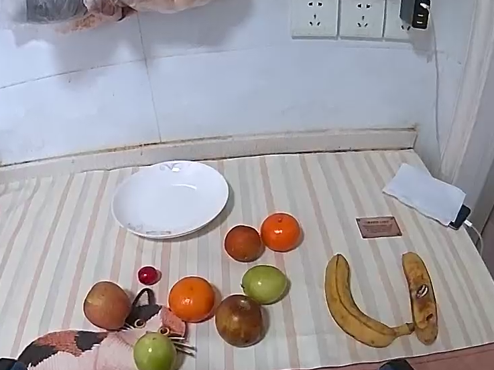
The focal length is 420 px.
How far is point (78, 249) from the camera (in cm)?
70.2
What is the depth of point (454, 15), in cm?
59.0
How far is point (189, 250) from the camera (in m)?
0.67
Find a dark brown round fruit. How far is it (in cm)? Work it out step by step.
Position in the image: (240, 322)
Endpoints: (239, 294), (239, 346)
Span in pixels = 346 − 294 = 52 px
True span ≈ 6.8 cm
Distance = focal length × true span ÷ span in pixels = 420 × 6.8 ÷ 52 = 54.9 cm
